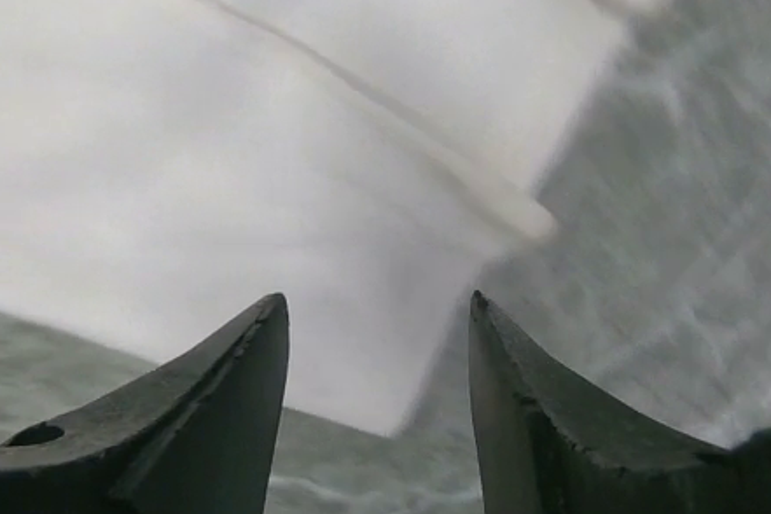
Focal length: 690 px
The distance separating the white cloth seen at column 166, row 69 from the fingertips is 88 millimetres.
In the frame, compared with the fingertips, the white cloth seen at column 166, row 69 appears higher.
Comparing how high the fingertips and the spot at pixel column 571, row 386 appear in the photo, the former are higher.
